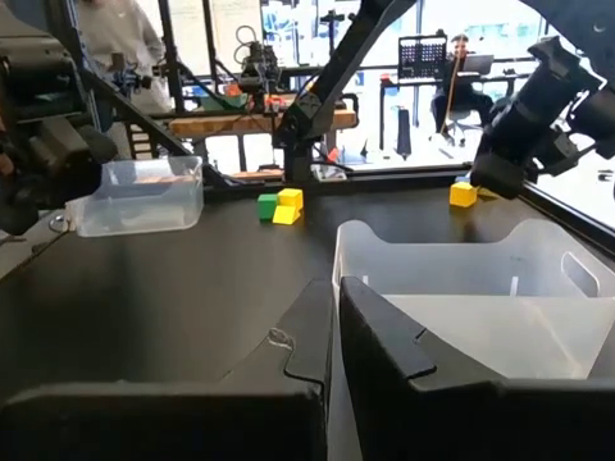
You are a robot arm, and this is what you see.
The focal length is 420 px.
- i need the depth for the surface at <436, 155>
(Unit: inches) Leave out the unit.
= 135.0
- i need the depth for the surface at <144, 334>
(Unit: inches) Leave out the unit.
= 15.6
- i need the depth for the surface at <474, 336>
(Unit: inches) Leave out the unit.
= 11.5
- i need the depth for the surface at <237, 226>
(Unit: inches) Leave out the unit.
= 25.2
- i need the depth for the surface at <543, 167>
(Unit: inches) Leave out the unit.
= 21.7
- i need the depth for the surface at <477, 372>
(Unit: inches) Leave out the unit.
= 2.4
